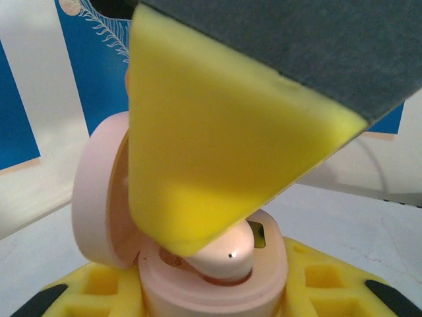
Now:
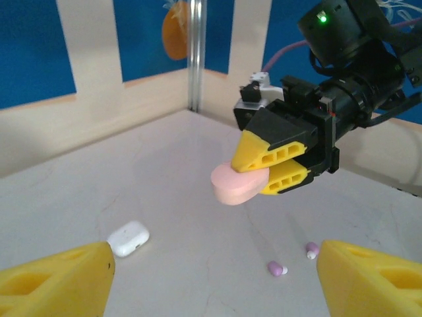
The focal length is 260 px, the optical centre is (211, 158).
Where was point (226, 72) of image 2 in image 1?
hidden
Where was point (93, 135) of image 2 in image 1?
[64, 198]
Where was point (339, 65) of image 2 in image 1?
moved
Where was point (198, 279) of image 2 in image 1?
out of view
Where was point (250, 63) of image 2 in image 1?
hidden
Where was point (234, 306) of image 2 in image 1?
out of view
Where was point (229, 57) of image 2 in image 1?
hidden
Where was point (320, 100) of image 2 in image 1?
moved
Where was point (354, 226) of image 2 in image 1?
[350, 248]
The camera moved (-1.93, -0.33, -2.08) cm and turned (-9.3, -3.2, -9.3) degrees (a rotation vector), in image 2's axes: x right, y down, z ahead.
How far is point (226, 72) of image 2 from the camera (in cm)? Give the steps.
In image 1: hidden, so can't triangulate
Depth ≈ 81.8 cm
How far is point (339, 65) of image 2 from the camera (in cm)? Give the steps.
In image 1: it moved, so can't triangulate
Depth ≈ 27.4 cm
